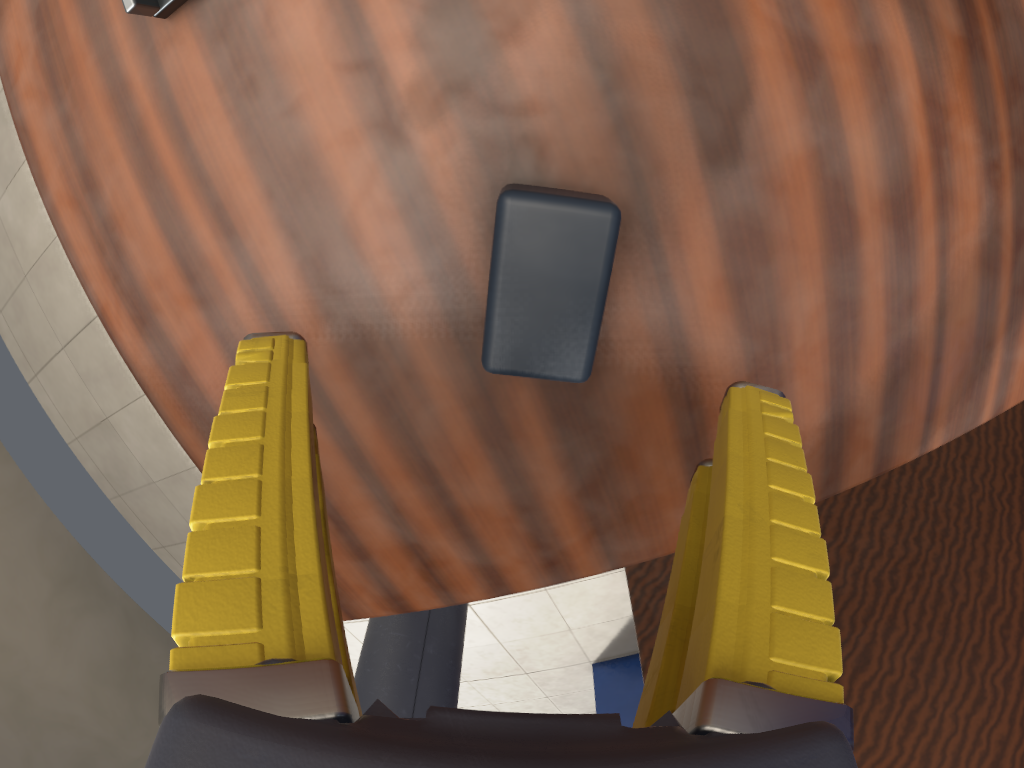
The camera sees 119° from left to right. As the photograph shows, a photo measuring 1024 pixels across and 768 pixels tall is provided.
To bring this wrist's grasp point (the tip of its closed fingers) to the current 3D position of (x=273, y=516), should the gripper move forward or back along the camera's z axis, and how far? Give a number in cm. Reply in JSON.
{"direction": "back", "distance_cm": 7.4}

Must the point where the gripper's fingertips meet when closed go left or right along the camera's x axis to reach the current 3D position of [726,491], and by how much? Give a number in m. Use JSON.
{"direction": "right", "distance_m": 0.044}

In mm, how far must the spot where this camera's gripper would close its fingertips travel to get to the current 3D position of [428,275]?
117

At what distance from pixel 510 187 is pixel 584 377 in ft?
0.30

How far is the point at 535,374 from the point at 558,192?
0.268ft

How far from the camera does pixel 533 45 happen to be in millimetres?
181

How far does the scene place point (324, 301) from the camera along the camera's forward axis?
0.798 feet

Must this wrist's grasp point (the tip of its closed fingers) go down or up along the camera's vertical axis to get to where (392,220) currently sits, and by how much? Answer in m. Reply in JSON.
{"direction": "up", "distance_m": 0.088}

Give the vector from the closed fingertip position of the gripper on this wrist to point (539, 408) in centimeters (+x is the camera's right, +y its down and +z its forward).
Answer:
(1.4, 0.4, 12.6)

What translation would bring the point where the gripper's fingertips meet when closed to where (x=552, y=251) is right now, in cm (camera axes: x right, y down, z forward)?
(1.6, -6.4, 4.8)

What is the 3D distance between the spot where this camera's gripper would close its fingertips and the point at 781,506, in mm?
81

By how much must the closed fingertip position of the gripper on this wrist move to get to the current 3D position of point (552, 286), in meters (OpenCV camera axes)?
(0.016, -0.051, 0.056)

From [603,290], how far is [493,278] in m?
0.05

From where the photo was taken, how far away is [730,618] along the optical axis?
0.217ft

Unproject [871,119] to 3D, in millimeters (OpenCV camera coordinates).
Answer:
(187, -138, 182)

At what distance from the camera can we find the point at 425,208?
0.720ft

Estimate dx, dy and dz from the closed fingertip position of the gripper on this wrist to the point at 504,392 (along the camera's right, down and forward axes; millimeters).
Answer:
(-5, -5, 121)

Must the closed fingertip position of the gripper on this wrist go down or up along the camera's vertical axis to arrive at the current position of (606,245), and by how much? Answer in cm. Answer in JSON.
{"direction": "up", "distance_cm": 6.7}

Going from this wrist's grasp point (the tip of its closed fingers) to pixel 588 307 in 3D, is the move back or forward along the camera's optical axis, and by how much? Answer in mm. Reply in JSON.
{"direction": "forward", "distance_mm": 60}

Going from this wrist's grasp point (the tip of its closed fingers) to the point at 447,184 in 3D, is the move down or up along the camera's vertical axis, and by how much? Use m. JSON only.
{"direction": "up", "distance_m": 0.102}
